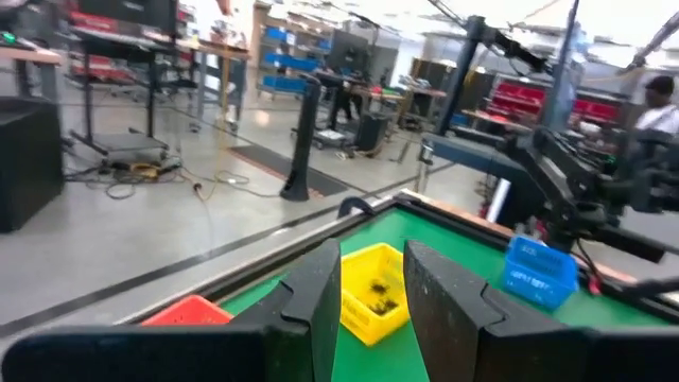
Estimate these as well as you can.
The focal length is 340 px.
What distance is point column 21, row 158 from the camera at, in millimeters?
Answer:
~1746 mm
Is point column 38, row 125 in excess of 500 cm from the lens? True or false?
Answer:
false
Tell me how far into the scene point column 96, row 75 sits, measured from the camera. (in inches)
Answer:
~145.3 in
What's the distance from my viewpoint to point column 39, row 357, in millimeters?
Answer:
~36 mm
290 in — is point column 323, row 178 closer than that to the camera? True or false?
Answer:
true
